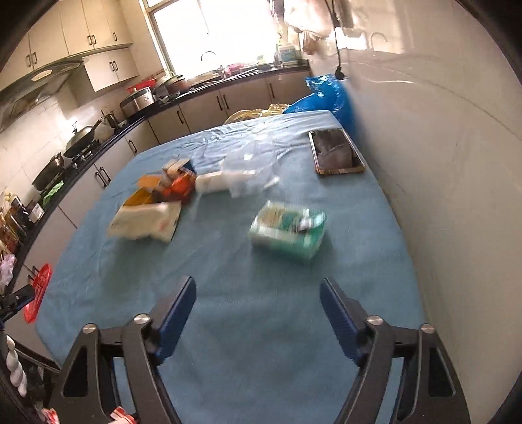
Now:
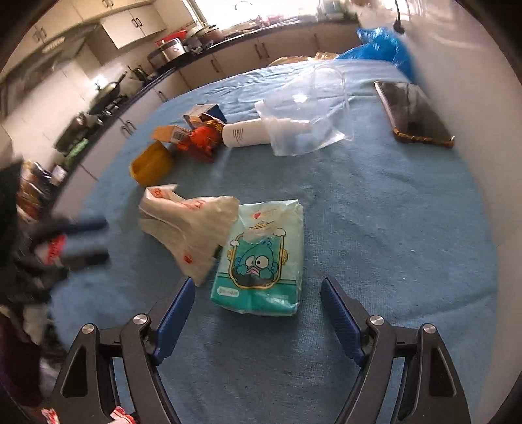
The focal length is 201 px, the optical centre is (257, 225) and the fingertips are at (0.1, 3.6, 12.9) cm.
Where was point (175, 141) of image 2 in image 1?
[159, 189]
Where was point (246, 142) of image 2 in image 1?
[212, 189]
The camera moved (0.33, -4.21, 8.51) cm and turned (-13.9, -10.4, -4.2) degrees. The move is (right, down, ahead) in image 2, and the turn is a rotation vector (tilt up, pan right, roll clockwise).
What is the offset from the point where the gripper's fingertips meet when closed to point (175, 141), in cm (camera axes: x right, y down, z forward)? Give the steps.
Same point in image 1: (159, 189)
Lens distortion: large, but it mostly cancels out here
Without the rotation = (159, 189) rotated by (13.9, 10.4, 4.2) degrees = (200, 134)
Disparity in x = 200 - 175 = 25 px
Pixels from centre = 200 - 257 = -57 px
Depth = (focal length * move right - pixels from centre * move ahead) / disparity = (201 * 0.33 - (-57) * 8.51) / 25 = (66.33 - (-485.07)) / 25 = 551.4 / 25 = 22.1 cm
Right of the camera ~ -10.3 cm
Down from the camera ~ -10.5 cm
From the fingertips = (right, down, depth) - fingertips = (-10.3, -10.5, 22.1) - (0.1, 3.6, 12.9) = (-10.4, -14.1, 9.2) cm
Between the fingers? no
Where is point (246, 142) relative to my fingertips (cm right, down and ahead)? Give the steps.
Same point in image 1: (212, 189)
Lens distortion: small
Without the rotation = (212, 189) rotated by (13.9, 10.4, 4.2) degrees = (252, 135)
Disparity in y = 135 - 142 = -7 px, too small to triangulate
Estimated depth ~ 21.6 cm
Right of the camera ~ -1.2 cm
Down from the camera ~ -9.5 cm
From the fingertips = (right, down, depth) - fingertips = (-1.2, -9.5, 21.6) - (0.1, 3.6, 12.9) = (-1.3, -13.1, 8.7) cm
Between the fingers? no
